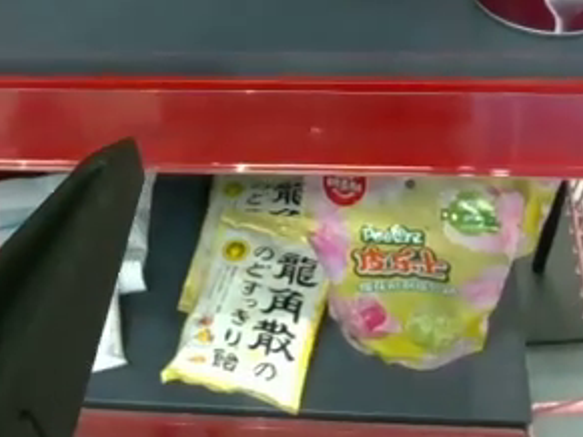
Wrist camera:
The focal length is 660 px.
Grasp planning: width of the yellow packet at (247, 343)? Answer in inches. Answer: Approx. 4.6 inches.
